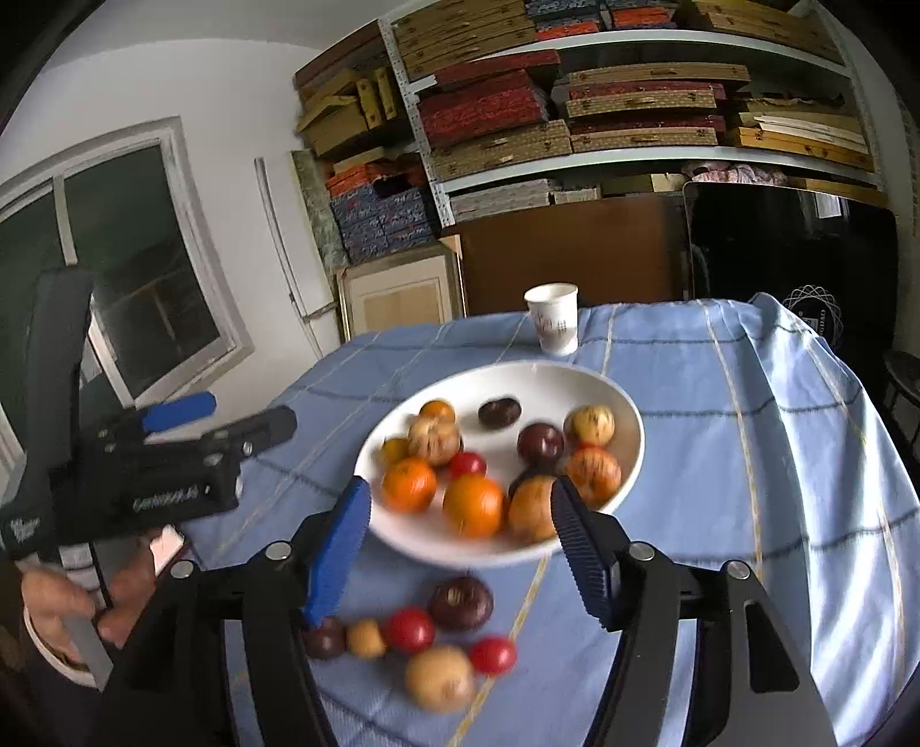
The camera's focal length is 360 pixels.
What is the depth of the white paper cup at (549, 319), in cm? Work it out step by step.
Real span ≈ 6.2 cm
Endpoints: (532, 320), (578, 319)
Span in the image = √((578 − 532)² + (320 − 319)²) = 46 px
Distance = focal length × real span ÷ span in the image = 360 × 6.2 ÷ 46 = 48.5 cm
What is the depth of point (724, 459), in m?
0.239
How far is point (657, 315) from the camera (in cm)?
47.8
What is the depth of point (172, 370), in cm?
104.3
